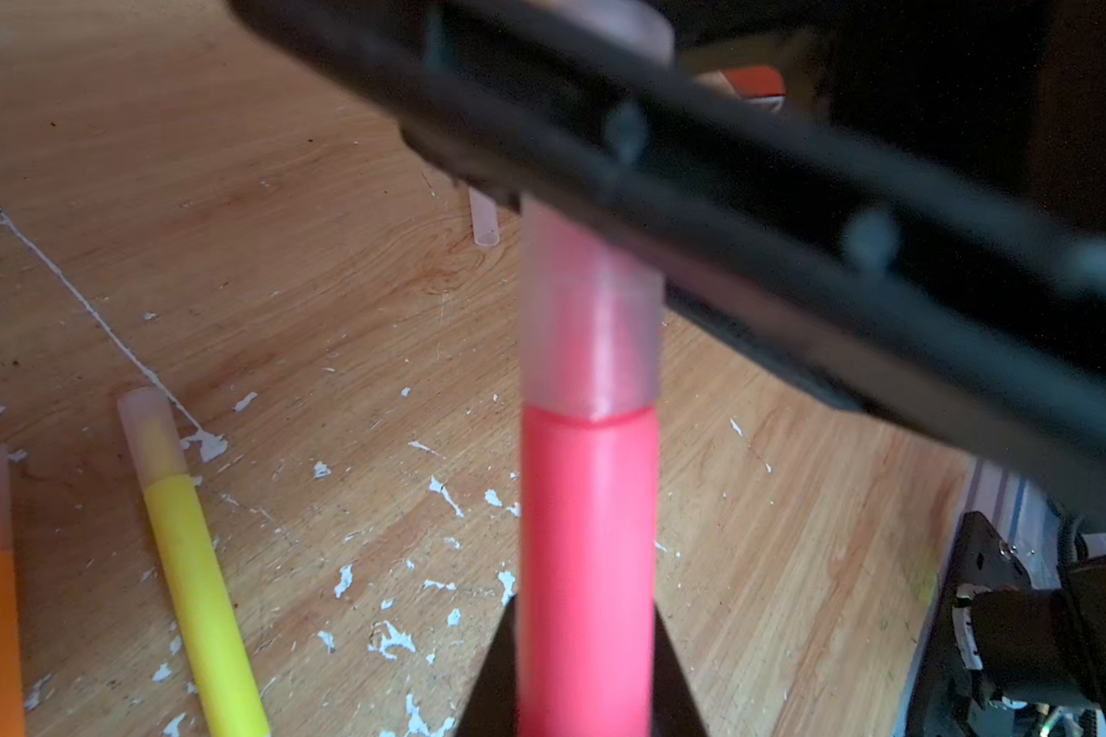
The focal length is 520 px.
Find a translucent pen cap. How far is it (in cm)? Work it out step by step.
Pixel: (147, 415)
Opposite edges: (139, 388), (163, 477)
Size in the image = sqrt((163 - 139)^2 + (477 - 388)^2) = 92 px
Actual size: about 3.6 cm
Depth = focal length * actual size / size in the image = 520 * 3.6 / 92 = 20.3 cm
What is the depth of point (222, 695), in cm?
18.0
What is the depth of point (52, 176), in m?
0.230
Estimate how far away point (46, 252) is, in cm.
21.8
